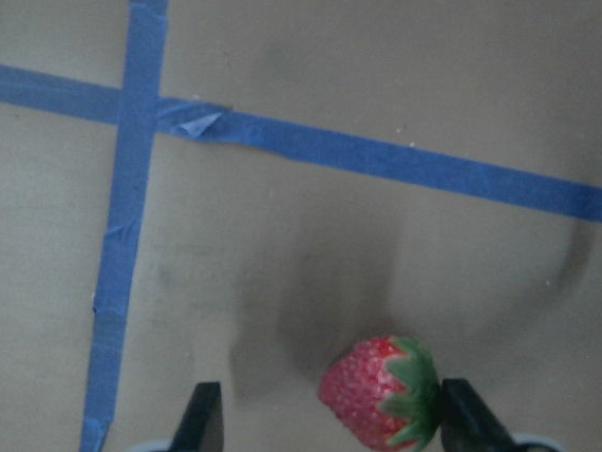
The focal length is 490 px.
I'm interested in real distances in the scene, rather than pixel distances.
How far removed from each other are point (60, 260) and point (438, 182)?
11.4cm

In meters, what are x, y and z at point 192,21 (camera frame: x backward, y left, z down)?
(-0.129, 0.029, -0.054)

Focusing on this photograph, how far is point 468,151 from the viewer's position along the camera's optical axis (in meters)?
0.139

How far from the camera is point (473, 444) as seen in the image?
12.5 cm

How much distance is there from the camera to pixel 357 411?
131 mm

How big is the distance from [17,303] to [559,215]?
16.6cm

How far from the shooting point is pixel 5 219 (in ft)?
0.469

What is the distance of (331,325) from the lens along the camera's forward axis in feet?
0.504

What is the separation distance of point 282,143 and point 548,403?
122mm

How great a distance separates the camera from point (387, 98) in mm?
135

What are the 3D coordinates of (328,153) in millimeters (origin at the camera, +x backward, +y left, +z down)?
(-139, -8, -20)

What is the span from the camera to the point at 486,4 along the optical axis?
129 millimetres

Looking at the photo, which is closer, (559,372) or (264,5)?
(264,5)

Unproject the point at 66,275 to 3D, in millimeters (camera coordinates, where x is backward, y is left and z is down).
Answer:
(-148, 72, 15)

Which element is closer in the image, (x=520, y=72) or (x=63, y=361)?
(x=520, y=72)

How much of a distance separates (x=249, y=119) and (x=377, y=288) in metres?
0.063

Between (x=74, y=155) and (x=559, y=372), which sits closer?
(x=74, y=155)

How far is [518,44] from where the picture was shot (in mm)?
132

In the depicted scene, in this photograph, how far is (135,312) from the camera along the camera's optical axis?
152 mm

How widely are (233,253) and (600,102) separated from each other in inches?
4.39

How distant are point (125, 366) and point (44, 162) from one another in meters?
0.068
